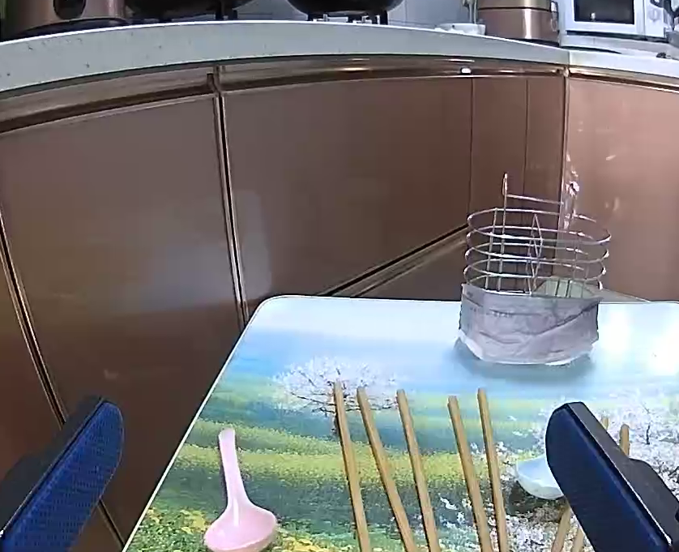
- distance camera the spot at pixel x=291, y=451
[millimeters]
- 394 mm
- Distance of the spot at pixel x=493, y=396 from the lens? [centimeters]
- 44.8 cm
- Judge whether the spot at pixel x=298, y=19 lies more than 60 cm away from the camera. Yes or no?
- Yes
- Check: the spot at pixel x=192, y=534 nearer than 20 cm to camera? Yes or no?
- No
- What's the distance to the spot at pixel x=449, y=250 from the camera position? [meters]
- 0.967 m
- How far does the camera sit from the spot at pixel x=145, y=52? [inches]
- 16.8 in
